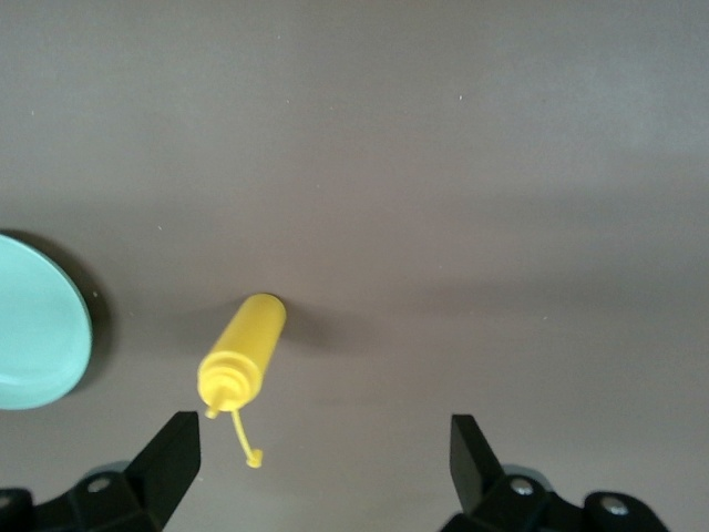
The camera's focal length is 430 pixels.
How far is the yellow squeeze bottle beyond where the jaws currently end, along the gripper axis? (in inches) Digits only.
5.8
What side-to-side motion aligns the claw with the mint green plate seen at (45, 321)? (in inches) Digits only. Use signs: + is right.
-12.5
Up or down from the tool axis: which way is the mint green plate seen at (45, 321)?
down
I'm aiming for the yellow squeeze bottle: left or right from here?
left
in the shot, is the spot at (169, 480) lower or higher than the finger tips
lower
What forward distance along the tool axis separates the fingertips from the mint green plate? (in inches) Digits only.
11.4
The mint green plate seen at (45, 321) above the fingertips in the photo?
yes
